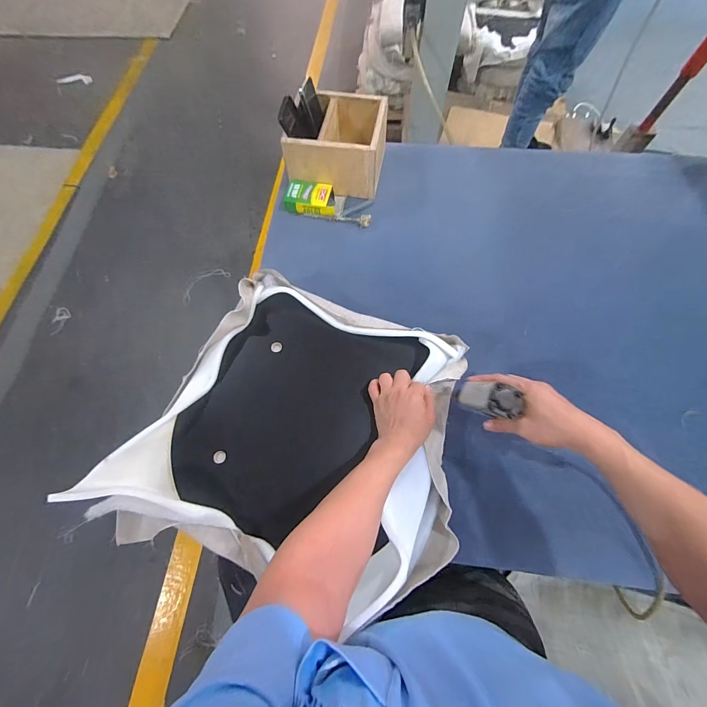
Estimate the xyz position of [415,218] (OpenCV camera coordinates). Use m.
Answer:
(0.153, -0.335, 0.828)

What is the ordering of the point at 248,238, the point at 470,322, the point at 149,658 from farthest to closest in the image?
the point at 248,238, the point at 149,658, the point at 470,322

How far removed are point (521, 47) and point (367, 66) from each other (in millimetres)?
801

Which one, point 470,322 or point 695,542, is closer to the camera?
point 695,542

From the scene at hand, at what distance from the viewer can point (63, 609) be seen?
118.0cm

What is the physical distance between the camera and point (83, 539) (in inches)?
49.28

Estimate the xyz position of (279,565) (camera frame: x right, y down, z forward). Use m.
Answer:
(-0.079, 0.223, 0.336)

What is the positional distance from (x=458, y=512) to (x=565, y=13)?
1.33m

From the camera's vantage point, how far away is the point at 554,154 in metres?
0.93

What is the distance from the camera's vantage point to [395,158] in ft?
2.94

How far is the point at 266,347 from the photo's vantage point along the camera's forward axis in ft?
2.05

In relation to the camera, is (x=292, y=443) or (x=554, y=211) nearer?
(x=292, y=443)

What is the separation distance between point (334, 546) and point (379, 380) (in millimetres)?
281

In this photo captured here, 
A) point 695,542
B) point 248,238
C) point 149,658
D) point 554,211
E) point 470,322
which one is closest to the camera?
point 695,542

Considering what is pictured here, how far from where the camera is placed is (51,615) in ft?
3.83

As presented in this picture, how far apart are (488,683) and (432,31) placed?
154.7 centimetres

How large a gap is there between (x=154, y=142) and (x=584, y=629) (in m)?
3.05

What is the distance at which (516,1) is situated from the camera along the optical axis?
188.4 centimetres

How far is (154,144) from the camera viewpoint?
1.95 m

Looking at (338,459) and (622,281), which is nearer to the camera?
(338,459)

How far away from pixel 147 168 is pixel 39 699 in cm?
238.2

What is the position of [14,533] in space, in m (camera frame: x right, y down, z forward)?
(-1.357, 0.722, 1.254)

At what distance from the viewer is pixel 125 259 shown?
1.56 meters
